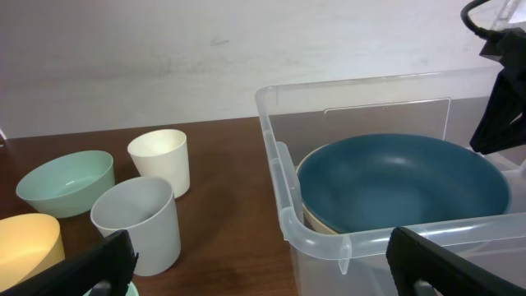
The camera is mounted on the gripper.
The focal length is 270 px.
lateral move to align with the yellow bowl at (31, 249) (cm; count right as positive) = -27.0
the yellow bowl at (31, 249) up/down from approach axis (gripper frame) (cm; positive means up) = -16.8
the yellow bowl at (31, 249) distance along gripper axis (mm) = 152
